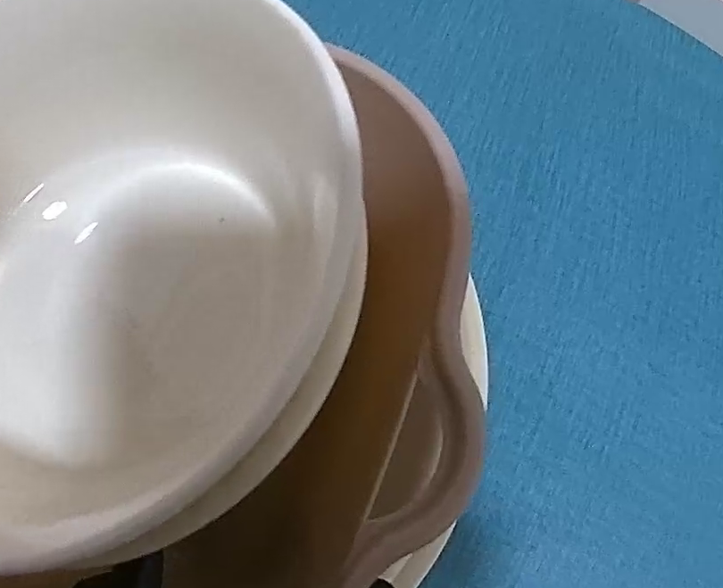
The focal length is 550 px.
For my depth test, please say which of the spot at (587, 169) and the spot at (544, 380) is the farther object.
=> The spot at (587, 169).
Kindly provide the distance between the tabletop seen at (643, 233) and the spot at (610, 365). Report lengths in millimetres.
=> 63 mm.
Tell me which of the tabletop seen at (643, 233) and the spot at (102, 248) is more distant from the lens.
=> The tabletop seen at (643, 233).
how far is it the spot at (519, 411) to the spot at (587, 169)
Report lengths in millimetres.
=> 113 mm.
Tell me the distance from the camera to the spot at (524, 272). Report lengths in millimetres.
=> 207 mm.
